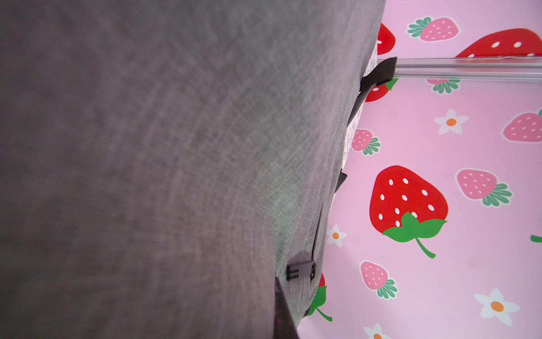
Query: What's the front-to-back distance from the spot at pixel (411, 284) to the spot at pixel (359, 148), relative to the camera?
Result: approx. 11 cm
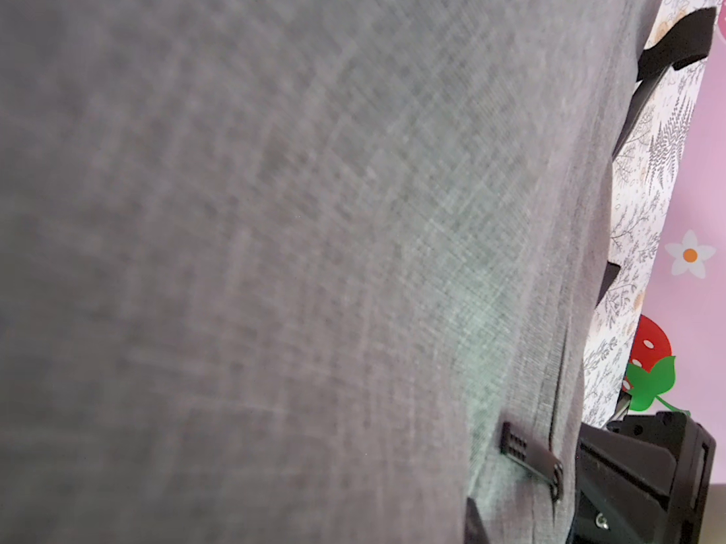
Query: What's the front-to-back distance from the spot at pixel (682, 531) to the spot at pixel (655, 373), relative to the camera?
Result: approx. 43 cm
